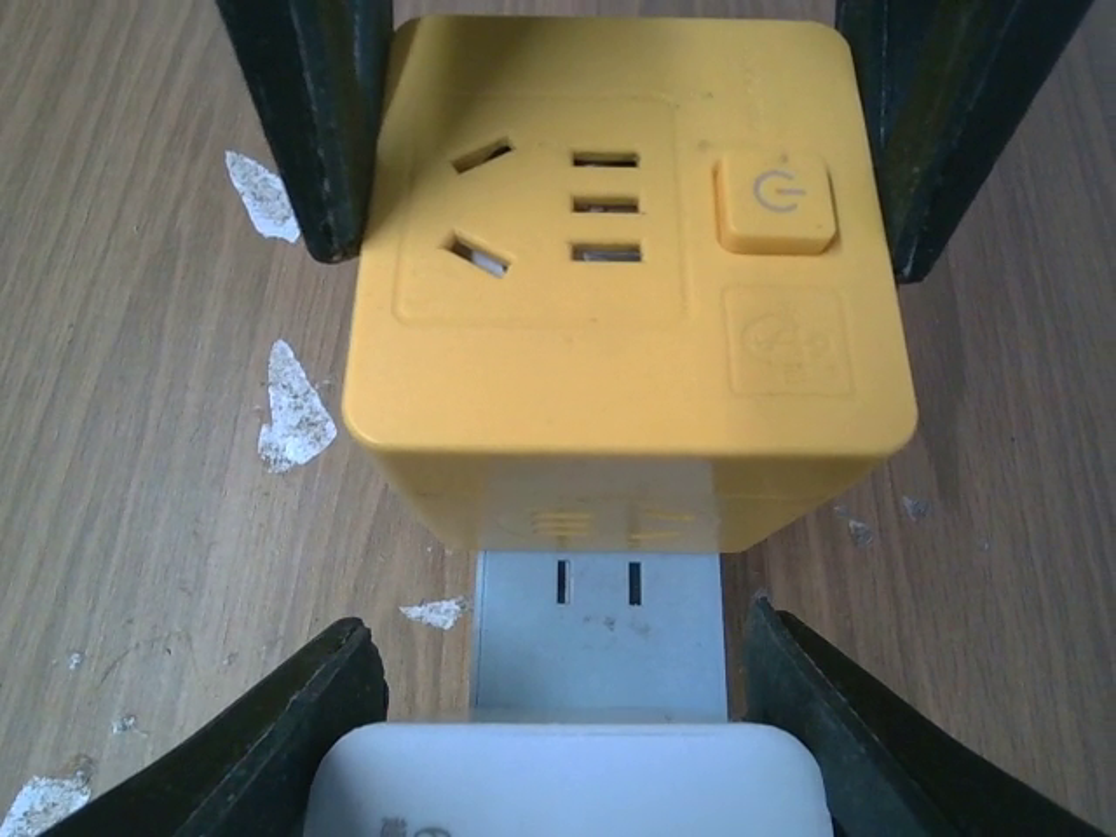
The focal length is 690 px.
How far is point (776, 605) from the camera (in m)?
0.15
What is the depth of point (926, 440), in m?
0.17
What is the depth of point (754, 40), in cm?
8.5
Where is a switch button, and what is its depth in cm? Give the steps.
Pixel: (773, 196)
Edges: (717, 202), (830, 202)
Span in pixels = 830 - 717 = 113 px
True span ≈ 1.3 cm
Distance from the camera = focal length × true span / span in pixels = 690 × 1.3 / 113 = 7.9 cm
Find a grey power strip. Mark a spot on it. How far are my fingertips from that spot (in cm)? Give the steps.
Where the fingertips would meet: at (564, 655), depth ≈ 9.6 cm
Grey power strip: at (605, 635), depth ≈ 11.6 cm
Forward = object depth - fingertip depth = 11.6 - 9.6 = 2.0 cm
Right of the fingertips ≈ 0.7 cm
Down from the fingertips ≈ 0.3 cm
Total distance = √(forward² + right² + down²) = √(2.0² + 0.7² + 0.3²) = 2.1 cm
